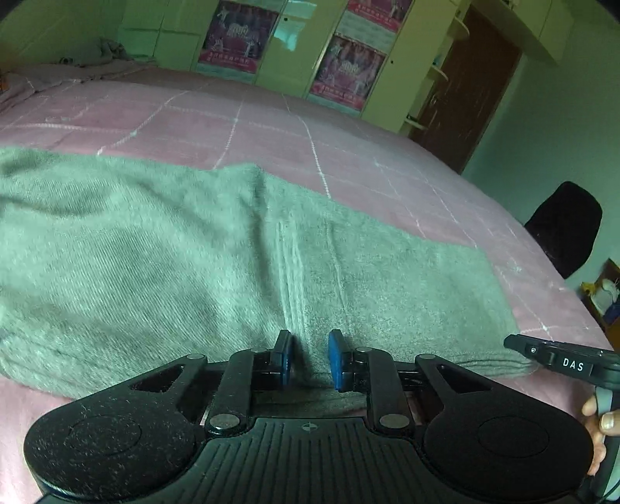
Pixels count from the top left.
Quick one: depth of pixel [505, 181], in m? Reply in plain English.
The estimated depth of pixel [505, 181] from the camera is 2.29m.
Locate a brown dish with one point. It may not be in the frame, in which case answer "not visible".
not visible
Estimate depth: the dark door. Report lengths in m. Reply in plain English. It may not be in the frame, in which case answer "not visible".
From the lens, the dark door is about 2.12m away.
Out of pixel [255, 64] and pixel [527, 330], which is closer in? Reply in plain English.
Measured from the camera, the closer of pixel [255, 64] and pixel [527, 330] is pixel [527, 330].
